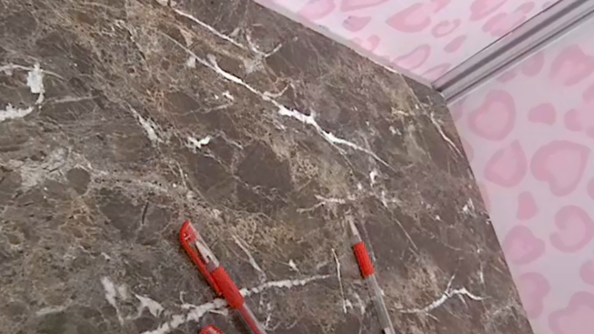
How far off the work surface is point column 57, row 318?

0.0 in

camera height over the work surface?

11.3 in

